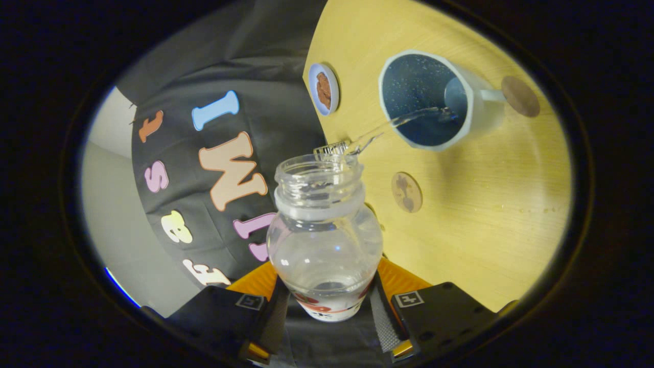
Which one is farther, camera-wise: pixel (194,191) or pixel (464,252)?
Pixel (194,191)
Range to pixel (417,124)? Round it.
5 inches
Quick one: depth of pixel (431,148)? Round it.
4 inches
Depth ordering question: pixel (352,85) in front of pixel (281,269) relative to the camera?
No
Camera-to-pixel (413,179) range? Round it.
11 inches
